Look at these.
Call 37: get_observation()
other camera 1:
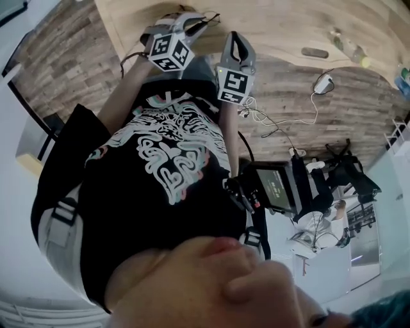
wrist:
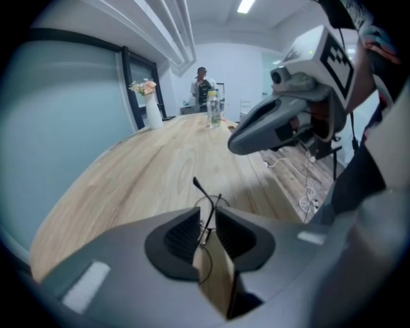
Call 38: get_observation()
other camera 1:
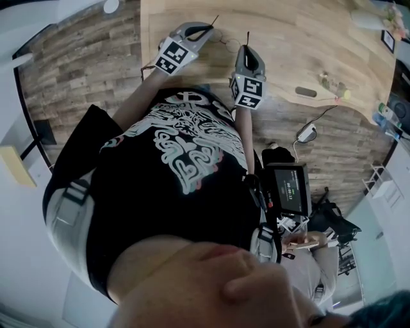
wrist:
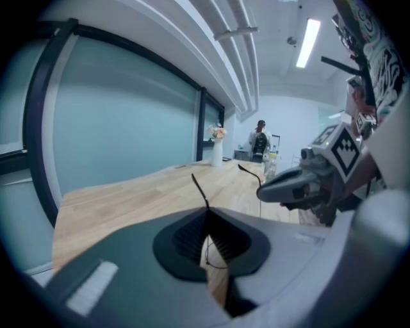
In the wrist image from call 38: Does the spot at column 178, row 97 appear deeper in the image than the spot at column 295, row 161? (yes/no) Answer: no
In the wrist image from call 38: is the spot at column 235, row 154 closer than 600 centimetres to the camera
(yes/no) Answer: yes
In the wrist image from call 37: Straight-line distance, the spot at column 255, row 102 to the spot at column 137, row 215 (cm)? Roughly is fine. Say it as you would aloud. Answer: three hundred sixty centimetres
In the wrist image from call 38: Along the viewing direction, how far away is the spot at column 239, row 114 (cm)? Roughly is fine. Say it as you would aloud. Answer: two hundred sixty-three centimetres
